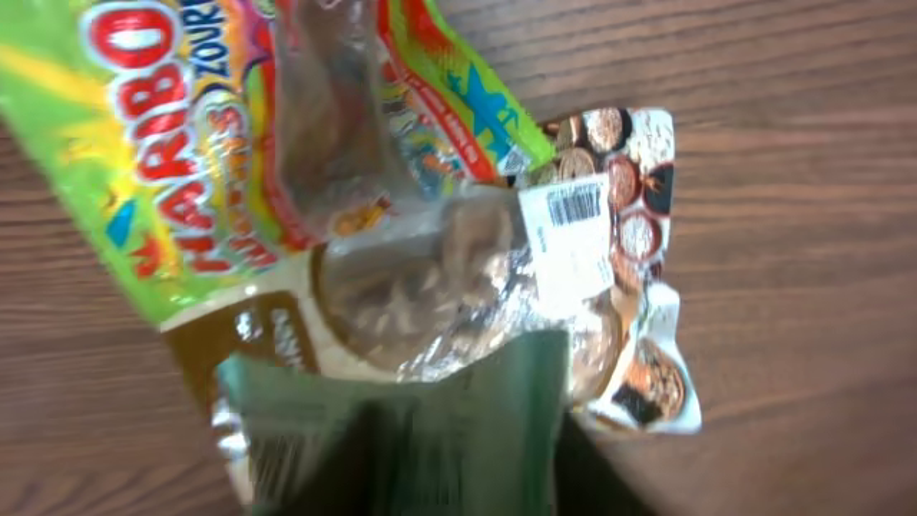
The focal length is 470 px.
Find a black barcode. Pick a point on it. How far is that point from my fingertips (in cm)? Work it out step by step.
Where the fingertips would meet: pixel (455, 424), depth ~ 9.5 cm
Black barcode: pixel (575, 207), depth ~ 18.9 cm
Ahead = object depth - fingertip depth = 18.9 - 9.5 = 9.4 cm
Right of the fingertips ~ 4.8 cm
Down from the fingertips ~ -5.5 cm
Total distance = sqrt(ahead**2 + right**2 + down**2) = sqrt(9.4**2 + 4.8**2 + (-5.5)**2) = 11.9 cm
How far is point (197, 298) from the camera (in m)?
0.201
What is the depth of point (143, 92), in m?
0.154
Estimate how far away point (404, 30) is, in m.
0.158
